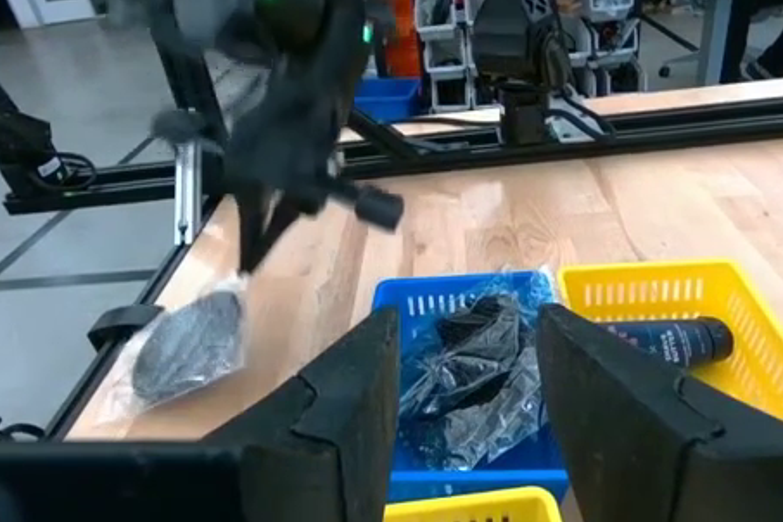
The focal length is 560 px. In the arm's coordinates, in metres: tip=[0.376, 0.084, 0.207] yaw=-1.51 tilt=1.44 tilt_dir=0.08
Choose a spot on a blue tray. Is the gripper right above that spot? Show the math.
Blue tray: at (538, 472)
Going straight down, the gripper lands: below the image
Offset right in the image ≈ 0.024 m
Offset up in the image ≈ 0.079 m
Image right, in the arm's axes = (cos(yaw), sin(yaw)) = (cos(-1.51), sin(-1.51)) = (0.061, -0.998)
Image up, in the arm's axes = (-sin(yaw), cos(yaw)) = (0.998, 0.061)
Move = offset right * image right + offset up * image up = 0.024 * (0.061, -0.998) + 0.079 * (0.998, 0.061) = (0.080, -0.019) m
New position = tip + move = (0.376, 0.084) + (0.080, -0.019) = (0.456, 0.065) m
Distance to move = sqrt(0.080^2 + (-0.019)^2) = 0.082 m
Lined up (within 0.02 m)? 0.082 >= 0.02, so no
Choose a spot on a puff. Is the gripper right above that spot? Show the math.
Puff: at (189, 343)
Going straight down, the gripper lands: below the image
Offset right in the image ≈ -0.210 m
Offset up in the image ≈ 0.248 m
Image right, in the arm's axes = (cos(yaw), sin(yaw)) = (cos(-1.51), sin(-1.51)) = (0.061, -0.998)
Image up, in the arm's axes = (-sin(yaw), cos(yaw)) = (0.998, 0.061)
Move = offset right * image right + offset up * image up = -0.210 * (0.061, -0.998) + 0.248 * (0.998, 0.061) = (0.235, 0.225) m
New position = tip + move = (0.376, 0.084) + (0.235, 0.225) = (0.611, 0.309) m
Distance to move = sqrt(0.235^2 + 0.225^2) = 0.325 m
Lined up (within 0.02 m)? 0.325 >= 0.02, so no
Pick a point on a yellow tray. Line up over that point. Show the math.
Yellow tray: at (776, 370)
Going straight down, the gripper lands: below the image
Offset right in the image ≈ 0.161 m
Offset up in the image ≈ 0.136 m
Image right, in the arm's axes = (cos(yaw), sin(yaw)) = (cos(-1.51), sin(-1.51)) = (0.061, -0.998)
Image up, in the arm's axes = (-sin(yaw), cos(yaw)) = (0.998, 0.061)
Move = offset right * image right + offset up * image up = 0.161 * (0.061, -0.998) + 0.136 * (0.998, 0.061) = (0.146, -0.152) m
New position = tip + move = (0.376, 0.084) + (0.146, -0.152) = (0.522, -0.068) m
Distance to move = sqrt(0.146^2 + (-0.152)^2) = 0.211 m
Already lined up (within 0.02 m)? 0.211 >= 0.02, so no
